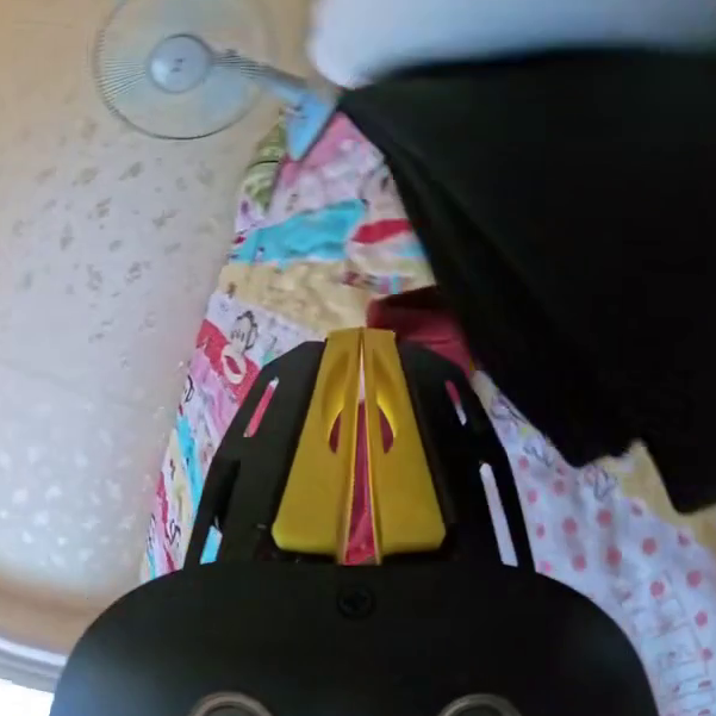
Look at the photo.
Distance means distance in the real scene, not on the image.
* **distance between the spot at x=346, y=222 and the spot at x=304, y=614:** 51.7 cm
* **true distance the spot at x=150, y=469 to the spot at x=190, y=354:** 51.9 cm
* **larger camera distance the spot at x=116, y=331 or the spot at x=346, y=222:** The spot at x=116, y=331
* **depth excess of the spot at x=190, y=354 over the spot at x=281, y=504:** 106.6 cm
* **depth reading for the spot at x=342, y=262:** 46.6 cm
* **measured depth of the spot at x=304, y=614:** 4.4 cm
